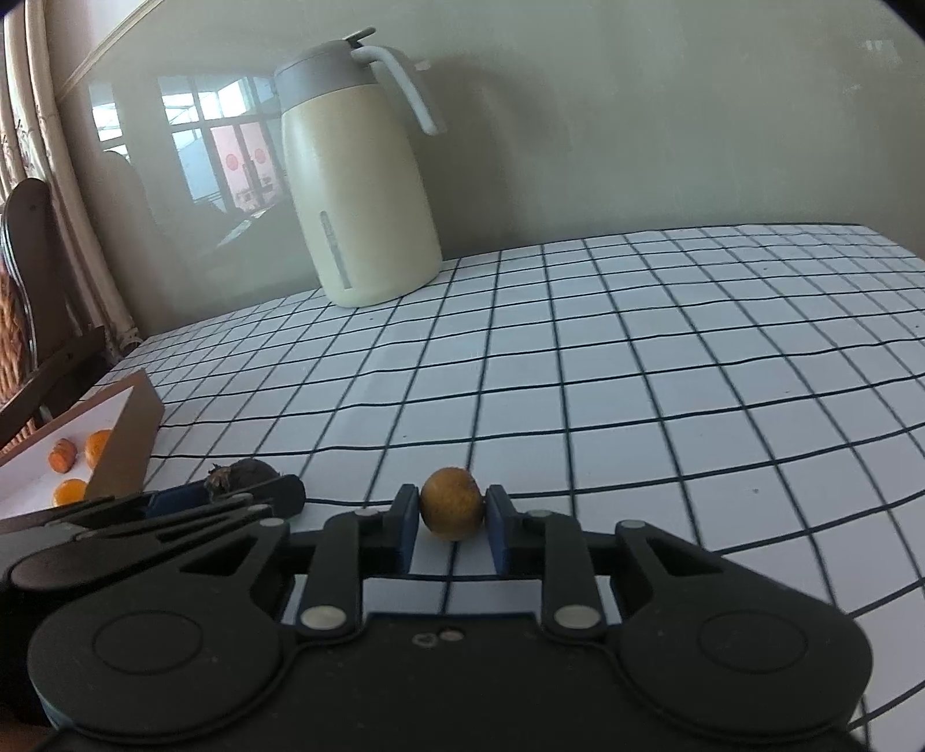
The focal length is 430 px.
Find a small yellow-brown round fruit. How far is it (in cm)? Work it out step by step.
Position in the image: (451, 497)
Endpoints: (437, 471), (464, 538)
Size in the image = √((464 - 437)² + (538 - 471)²) = 72 px
Real size ≈ 2.5 cm
Distance = focal length · real size / size in the image = 430 · 2.5 / 72 = 14.9 cm
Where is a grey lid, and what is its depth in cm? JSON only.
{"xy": [325, 69], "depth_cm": 29.7}
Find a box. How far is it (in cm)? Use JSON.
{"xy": [130, 405], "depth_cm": 27.4}
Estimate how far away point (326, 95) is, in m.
0.309
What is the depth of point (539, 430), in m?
0.210
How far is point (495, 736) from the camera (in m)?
0.036
